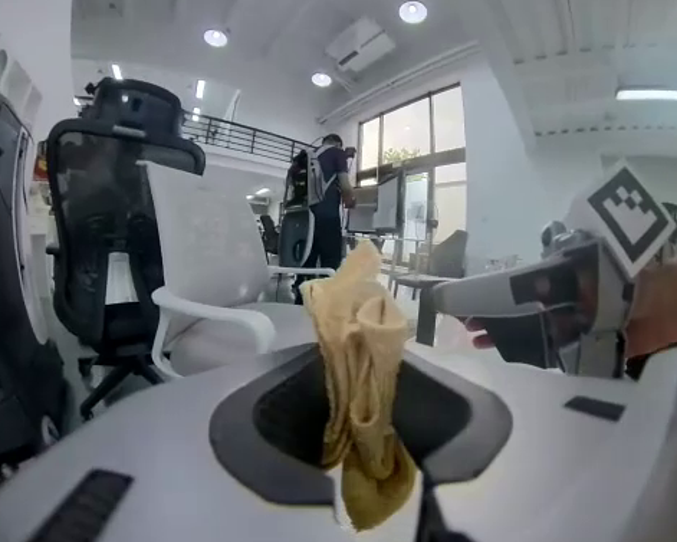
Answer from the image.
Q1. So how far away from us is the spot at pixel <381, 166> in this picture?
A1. 188.8 inches

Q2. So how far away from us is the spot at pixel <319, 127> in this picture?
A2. 204.0 inches

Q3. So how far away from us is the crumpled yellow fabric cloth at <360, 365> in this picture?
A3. 3.4 inches

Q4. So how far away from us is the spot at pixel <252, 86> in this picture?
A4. 151.6 inches

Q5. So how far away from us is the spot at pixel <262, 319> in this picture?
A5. 13.2 inches

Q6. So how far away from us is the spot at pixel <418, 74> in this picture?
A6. 123.2 inches

